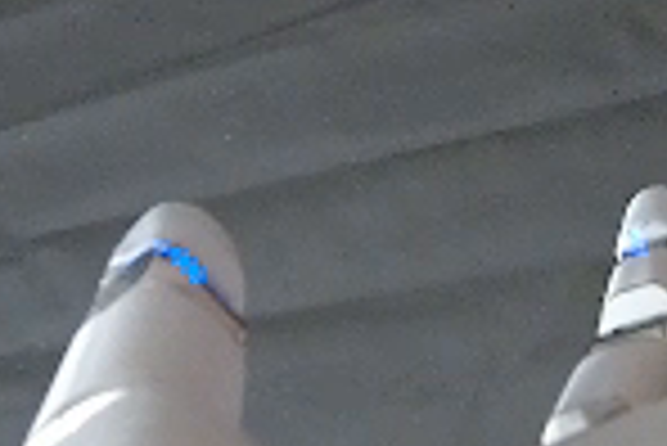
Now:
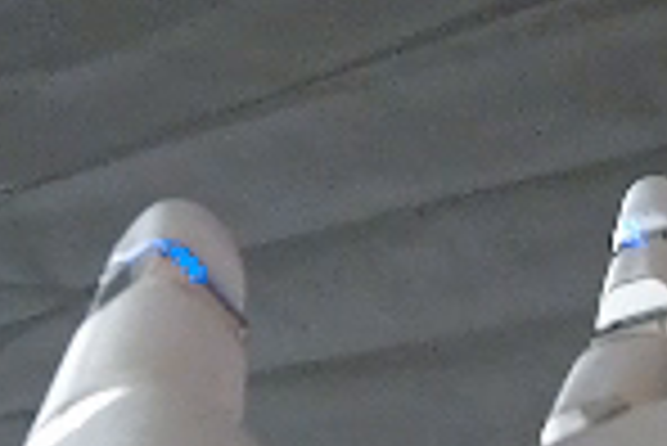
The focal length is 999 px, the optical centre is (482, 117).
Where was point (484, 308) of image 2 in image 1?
[436, 264]
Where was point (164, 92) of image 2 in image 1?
[116, 41]
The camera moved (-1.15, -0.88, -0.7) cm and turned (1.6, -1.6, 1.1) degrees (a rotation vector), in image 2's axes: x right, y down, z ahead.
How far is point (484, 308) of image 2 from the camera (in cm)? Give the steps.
In image 1: (436, 264)
Lens distortion: small, but non-square pixels can throw off triangulation
Estimated depth ≈ 66.0 cm
